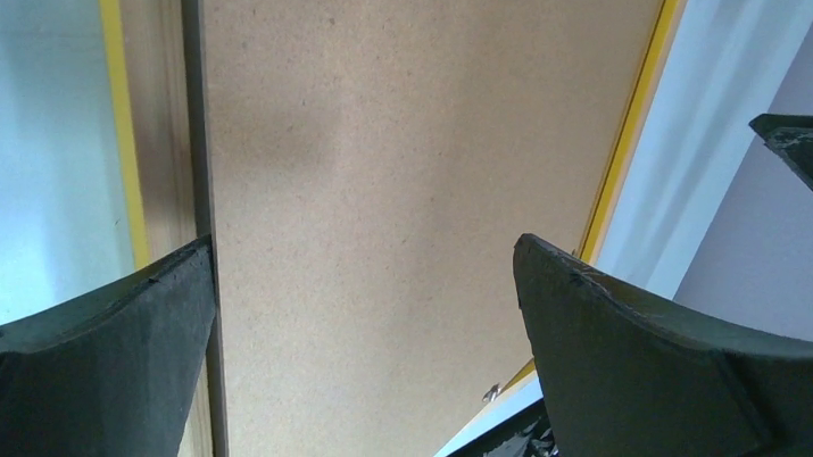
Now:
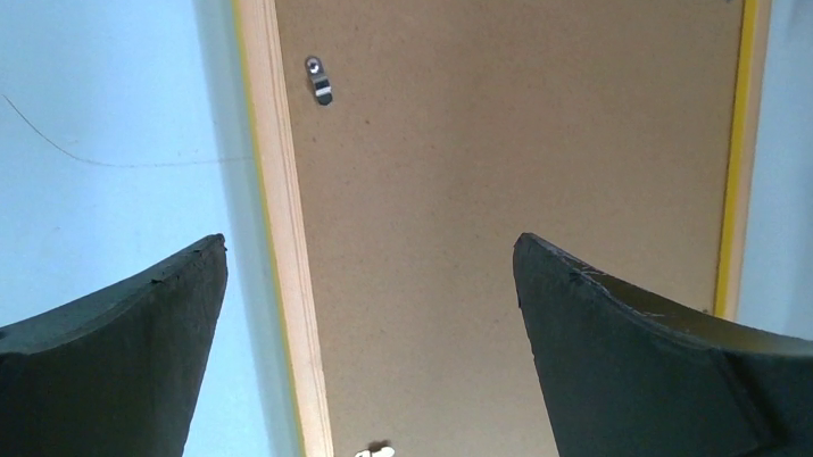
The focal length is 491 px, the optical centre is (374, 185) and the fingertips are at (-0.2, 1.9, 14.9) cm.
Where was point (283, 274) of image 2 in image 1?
[149, 220]
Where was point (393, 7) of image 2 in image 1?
out of view
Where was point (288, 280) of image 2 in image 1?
[155, 234]
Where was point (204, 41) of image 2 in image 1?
out of view
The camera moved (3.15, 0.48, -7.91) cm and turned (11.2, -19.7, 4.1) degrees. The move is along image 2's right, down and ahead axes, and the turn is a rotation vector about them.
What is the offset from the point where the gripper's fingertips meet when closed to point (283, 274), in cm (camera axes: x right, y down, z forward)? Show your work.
In image 1: (149, 220)
Lens distortion: small
Corrected for the turn = (149, 220) rotated by (-11.2, 19.7, -4.1) degrees = (334, 322)
Shift in x = 334 - 283 = 51 px
Pixels from centre = 334 - 374 = -40 px
Depth = (focal length * move right - pixels from centre * move ahead) / shift = (491 * 3.15 - (-40) * (-7.91)) / 51 = (1546.65 - 316.4) / 51 = 1230.25 / 51 = 24.1 cm
Right of the camera = (x - centre x) * depth / focal length = (283 - 374) * 24.1 / 491 = -4.5 cm
Down from the camera = (y - centre y) * depth / focal length = (274 - 185) * 24.1 / 491 = 4.4 cm
From the fingertips = (right, down, depth) - fingertips = (-4.5, 4.4, 24.1) - (-0.2, 1.9, 14.9) = (-4.3, 2.5, 9.2) cm
Between the fingers? no
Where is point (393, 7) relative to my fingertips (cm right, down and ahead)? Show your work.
In image 1: out of view, so can't triangulate
Depth by eye ~ 24.3 cm
Right of the camera = (x - centre x) * depth / focal length = (393 - 374) * 24.3 / 491 = 0.9 cm
Down from the camera = (y - centre y) * depth / focal length = (7 - 185) * 24.3 / 491 = -8.8 cm
From the fingertips = (right, down, depth) - fingertips = (0.9, -8.8, 24.3) - (-0.2, 1.9, 14.9) = (1.1, -10.7, 9.4) cm
Between the fingers? no
